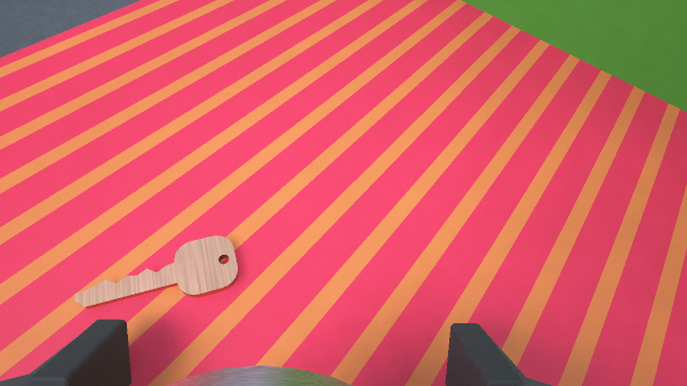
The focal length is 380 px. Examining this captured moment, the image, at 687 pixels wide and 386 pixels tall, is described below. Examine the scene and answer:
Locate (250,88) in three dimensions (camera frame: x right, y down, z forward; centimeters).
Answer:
(-5.0, -5.6, 20.1)

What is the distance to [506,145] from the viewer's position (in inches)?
7.95

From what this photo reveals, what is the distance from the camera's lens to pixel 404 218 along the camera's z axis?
16.8cm

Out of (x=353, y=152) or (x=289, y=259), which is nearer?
(x=289, y=259)

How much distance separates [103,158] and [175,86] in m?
0.054

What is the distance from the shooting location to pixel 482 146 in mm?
199

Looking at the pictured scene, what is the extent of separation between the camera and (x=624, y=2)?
0.735ft

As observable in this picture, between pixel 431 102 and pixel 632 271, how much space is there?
4.88 inches

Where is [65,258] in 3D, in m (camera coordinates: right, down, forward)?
(-0.104, 0.025, 0.138)

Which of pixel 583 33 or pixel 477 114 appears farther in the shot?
pixel 583 33

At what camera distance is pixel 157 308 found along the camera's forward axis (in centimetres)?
13.3

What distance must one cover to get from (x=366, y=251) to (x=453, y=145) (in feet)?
0.260

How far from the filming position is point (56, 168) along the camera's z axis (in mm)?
159

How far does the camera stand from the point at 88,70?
193 mm

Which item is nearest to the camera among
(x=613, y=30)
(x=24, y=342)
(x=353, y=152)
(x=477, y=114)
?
(x=24, y=342)

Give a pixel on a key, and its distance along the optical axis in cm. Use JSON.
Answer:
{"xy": [184, 273], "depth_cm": 13.8}

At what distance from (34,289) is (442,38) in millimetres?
251

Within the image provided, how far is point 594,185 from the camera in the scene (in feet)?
0.637
